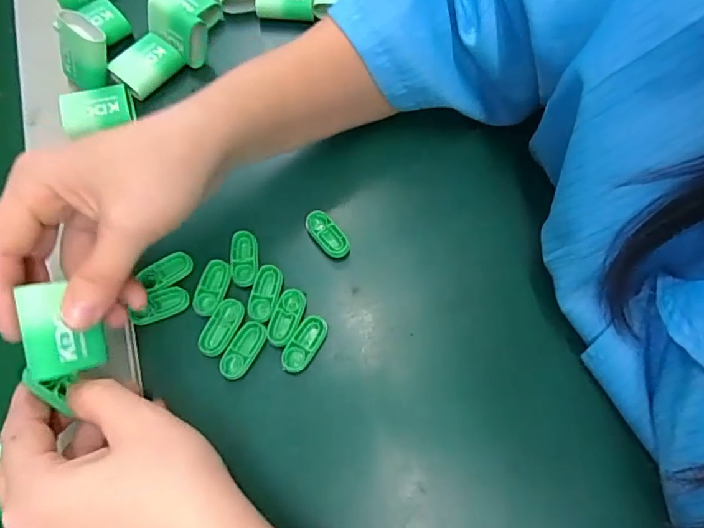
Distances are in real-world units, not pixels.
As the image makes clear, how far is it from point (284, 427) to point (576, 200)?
20.3 cm

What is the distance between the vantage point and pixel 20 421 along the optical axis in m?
0.21

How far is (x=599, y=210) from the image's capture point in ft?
0.72

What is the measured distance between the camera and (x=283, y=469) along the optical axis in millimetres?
269

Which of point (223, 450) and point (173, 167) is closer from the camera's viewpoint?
point (173, 167)

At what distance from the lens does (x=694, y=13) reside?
16.6 cm

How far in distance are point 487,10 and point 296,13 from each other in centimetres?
16.3

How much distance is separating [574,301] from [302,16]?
0.28 metres

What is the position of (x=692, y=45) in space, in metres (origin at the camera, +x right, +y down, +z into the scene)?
(0.129, -0.082, 0.173)

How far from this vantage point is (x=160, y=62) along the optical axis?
342 millimetres

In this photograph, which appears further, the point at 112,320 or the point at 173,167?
the point at 112,320

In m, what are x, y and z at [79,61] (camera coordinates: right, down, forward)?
(-0.178, -0.133, 0.329)

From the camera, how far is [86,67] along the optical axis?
33.0 cm

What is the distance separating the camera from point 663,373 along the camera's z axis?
0.779ft

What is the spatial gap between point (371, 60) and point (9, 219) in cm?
19.3

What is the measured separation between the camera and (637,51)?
0.18m

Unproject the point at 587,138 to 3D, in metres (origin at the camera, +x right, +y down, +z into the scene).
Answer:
(0.107, -0.057, 0.210)

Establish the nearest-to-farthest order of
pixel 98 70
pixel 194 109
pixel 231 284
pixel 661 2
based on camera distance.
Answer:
pixel 661 2 < pixel 194 109 < pixel 231 284 < pixel 98 70

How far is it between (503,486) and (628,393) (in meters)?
0.09

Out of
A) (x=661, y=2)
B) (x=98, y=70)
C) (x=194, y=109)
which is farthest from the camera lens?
(x=98, y=70)

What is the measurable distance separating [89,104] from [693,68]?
13.38 inches

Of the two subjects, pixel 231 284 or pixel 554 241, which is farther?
pixel 231 284

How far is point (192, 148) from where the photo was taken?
0.23 m
